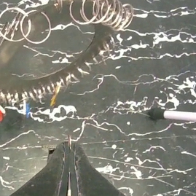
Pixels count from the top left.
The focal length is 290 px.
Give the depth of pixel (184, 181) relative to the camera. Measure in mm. 468 millimetres
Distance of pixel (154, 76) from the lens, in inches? 21 inches
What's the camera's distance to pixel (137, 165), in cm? 45 centimetres
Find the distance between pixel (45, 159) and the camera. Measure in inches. 16 inches
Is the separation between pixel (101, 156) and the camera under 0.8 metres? Yes
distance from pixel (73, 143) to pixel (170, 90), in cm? 21 centimetres
